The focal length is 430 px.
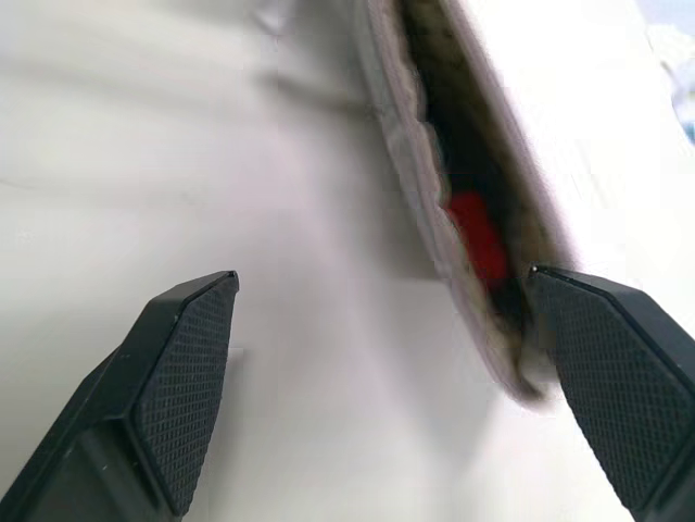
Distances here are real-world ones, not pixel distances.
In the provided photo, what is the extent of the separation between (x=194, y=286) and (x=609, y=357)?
76 millimetres

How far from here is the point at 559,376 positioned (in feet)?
0.29

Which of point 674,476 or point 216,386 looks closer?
point 674,476

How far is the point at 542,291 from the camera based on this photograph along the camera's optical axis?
3.84 inches

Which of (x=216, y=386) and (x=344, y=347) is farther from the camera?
(x=344, y=347)

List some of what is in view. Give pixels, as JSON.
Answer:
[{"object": "red marker", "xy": [478, 235]}]

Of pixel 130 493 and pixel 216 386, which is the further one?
pixel 216 386

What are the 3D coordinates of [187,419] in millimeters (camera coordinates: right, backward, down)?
(-26, -70, 26)

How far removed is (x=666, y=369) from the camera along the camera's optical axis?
2.40 inches

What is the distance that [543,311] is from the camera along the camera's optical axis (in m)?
0.10

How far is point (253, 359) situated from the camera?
0.13 m

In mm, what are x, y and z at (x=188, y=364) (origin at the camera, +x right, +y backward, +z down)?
(-26, -72, 18)

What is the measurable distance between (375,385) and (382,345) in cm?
1.4

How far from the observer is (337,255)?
6.24 inches

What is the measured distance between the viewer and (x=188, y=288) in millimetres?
84

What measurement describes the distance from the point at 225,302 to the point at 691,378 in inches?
3.21

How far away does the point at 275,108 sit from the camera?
0.568 feet
